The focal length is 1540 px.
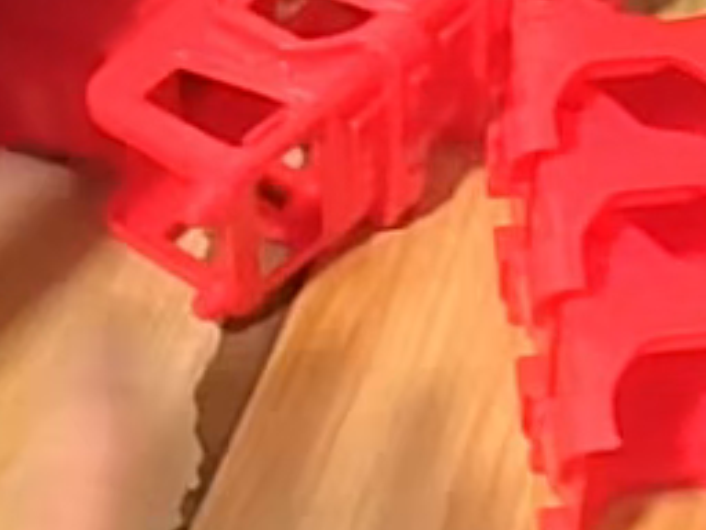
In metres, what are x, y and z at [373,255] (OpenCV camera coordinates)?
(0.007, -0.003, 0.503)

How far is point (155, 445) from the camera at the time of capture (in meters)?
0.452

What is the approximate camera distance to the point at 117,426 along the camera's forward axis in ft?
1.493

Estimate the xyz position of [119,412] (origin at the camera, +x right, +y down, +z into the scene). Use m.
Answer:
(-0.068, 0.043, 0.458)

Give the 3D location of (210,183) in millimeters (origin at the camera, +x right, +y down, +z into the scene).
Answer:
(-39, -22, 425)

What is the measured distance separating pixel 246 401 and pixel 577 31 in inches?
5.97

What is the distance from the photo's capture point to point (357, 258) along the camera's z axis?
0.501 m

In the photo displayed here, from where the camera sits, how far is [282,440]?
1.508ft

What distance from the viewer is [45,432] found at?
454mm

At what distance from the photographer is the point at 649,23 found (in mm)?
469

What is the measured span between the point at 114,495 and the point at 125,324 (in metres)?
0.062

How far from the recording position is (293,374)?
0.473 m

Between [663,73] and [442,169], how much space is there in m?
0.100

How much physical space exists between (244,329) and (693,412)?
139mm

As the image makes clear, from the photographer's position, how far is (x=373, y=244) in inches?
19.88

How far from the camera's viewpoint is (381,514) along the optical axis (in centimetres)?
44.6

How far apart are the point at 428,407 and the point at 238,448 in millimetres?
58
